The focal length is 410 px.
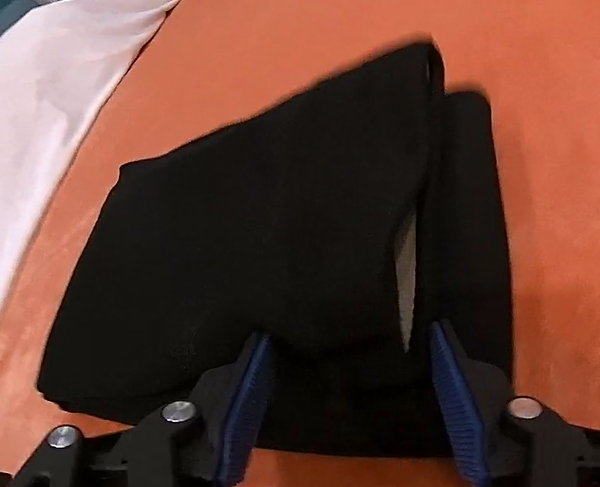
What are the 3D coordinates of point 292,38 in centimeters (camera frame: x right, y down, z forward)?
(-1.3, -21.9, 40.7)

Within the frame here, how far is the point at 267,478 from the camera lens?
0.497 ft

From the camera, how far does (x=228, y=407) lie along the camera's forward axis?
0.085 meters

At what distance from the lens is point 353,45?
0.317 m

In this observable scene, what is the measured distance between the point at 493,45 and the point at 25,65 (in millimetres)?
1122

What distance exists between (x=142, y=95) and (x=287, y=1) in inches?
13.17

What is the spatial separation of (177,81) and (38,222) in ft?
1.350

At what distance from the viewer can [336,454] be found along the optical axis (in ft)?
0.444

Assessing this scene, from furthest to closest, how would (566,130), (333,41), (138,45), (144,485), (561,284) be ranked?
(138,45)
(333,41)
(566,130)
(561,284)
(144,485)

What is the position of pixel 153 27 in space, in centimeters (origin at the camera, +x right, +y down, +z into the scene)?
(-50.2, -69.7, 116.7)

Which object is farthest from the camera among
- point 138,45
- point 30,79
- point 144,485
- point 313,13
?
point 138,45

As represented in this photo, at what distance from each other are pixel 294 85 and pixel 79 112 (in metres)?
0.786

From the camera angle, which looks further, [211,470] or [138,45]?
[138,45]

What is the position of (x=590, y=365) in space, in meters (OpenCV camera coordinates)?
(0.091, 0.040, 0.103)

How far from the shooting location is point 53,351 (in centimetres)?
26.4

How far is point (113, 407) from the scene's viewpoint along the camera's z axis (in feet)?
0.656

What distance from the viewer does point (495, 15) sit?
0.763 feet

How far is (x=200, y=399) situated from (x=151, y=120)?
0.548m

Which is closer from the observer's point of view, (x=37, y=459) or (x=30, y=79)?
(x=37, y=459)

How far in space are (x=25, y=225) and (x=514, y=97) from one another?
859mm

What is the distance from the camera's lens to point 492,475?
0.060 metres

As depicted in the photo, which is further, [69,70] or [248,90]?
[69,70]

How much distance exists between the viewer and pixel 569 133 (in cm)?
15.6
